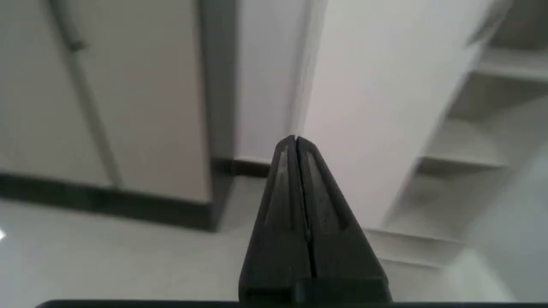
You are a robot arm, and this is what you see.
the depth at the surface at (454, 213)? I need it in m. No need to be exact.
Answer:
0.78
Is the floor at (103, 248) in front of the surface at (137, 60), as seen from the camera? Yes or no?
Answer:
No.
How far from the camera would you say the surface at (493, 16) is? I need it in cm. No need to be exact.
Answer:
41
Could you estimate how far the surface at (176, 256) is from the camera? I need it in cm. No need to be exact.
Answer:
80
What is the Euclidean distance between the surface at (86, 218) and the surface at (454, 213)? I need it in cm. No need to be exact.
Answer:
109
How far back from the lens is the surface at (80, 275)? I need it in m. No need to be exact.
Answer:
0.74
